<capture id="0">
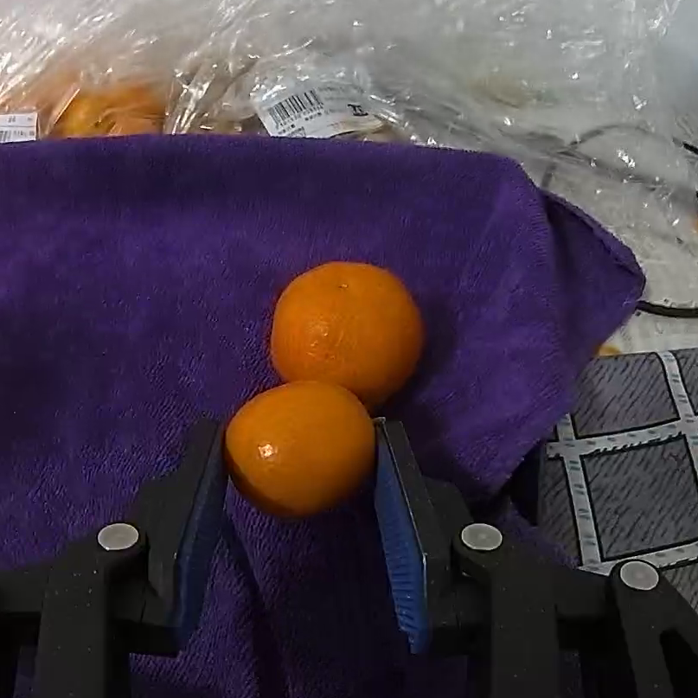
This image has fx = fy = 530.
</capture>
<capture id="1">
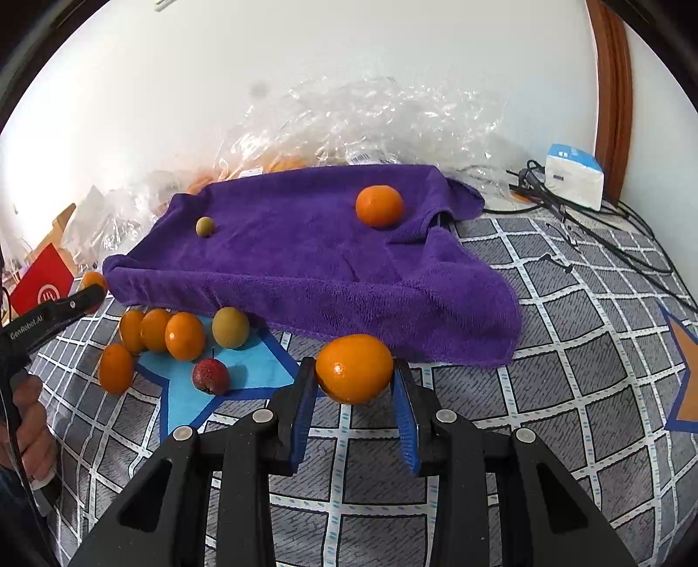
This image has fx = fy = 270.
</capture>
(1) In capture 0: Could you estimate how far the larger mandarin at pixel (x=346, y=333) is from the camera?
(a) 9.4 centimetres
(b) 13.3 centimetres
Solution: (b)
